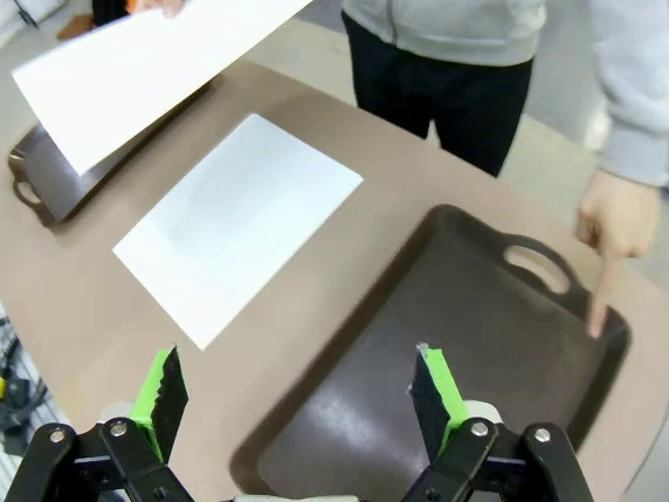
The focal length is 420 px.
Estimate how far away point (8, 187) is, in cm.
68.5
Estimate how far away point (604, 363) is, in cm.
36.3
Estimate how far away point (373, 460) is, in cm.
37.8
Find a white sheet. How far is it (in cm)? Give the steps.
Position in the image: (222, 232)
Opposite edges: (157, 300), (306, 144)
Apparent span = sqrt((306 - 157)**2 + (300 - 144)**2) = 216 px
Physical span ~ 29.4 cm
Depth = focal length * physical span / apparent span = 420 * 29.4 / 216 = 57.2 cm
